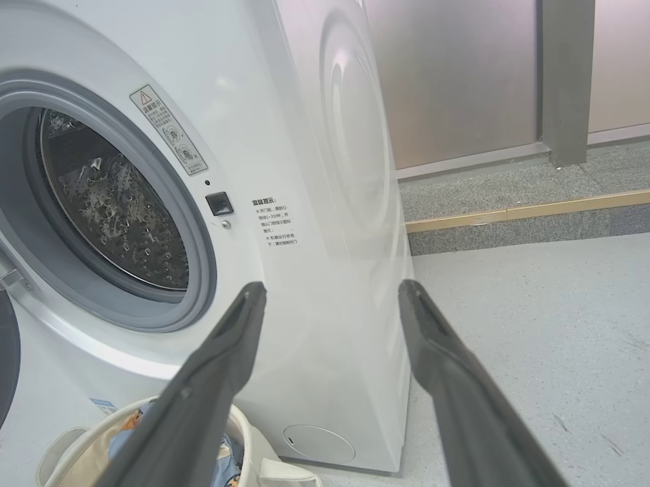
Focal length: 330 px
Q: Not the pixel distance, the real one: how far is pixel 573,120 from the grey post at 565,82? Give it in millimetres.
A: 110 mm
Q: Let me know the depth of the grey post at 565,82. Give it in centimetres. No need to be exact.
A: 89 cm
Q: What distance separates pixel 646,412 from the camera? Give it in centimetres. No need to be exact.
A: 48 cm
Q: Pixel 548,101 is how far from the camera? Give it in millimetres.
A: 979 mm
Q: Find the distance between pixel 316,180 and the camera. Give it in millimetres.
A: 306 mm
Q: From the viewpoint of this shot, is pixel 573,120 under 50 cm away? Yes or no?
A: no
